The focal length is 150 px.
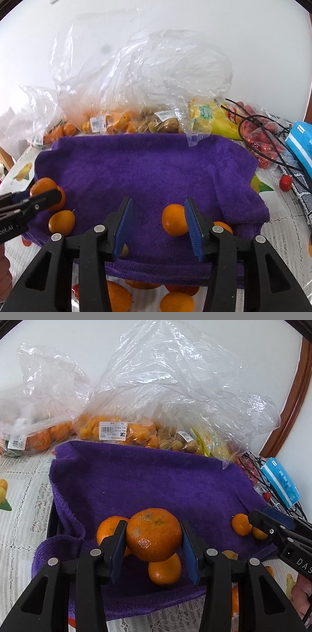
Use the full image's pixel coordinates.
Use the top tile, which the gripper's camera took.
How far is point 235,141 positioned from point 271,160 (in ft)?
0.303

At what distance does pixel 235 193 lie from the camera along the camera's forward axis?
149 millimetres

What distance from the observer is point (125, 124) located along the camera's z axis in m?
0.311

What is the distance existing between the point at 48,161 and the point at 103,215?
166 millimetres

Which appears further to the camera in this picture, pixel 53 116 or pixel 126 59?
pixel 53 116

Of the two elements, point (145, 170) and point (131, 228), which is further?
point (145, 170)

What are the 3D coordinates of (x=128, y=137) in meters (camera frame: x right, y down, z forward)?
(-0.048, -0.033, 0.257)

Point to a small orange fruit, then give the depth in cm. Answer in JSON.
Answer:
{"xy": [175, 219], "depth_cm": 13.8}

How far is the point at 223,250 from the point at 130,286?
0.122 meters

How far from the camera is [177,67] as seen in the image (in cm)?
20.8

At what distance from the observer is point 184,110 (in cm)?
20.5

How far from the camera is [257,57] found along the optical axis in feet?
0.835

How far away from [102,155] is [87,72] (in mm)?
156

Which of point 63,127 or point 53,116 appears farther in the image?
point 63,127

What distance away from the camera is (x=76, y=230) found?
15.7cm

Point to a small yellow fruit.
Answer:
[123,250]

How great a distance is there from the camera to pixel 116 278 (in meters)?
0.115

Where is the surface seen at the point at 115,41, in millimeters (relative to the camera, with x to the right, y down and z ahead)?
(-104, -291, 280)

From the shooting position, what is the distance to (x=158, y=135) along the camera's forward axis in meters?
0.249
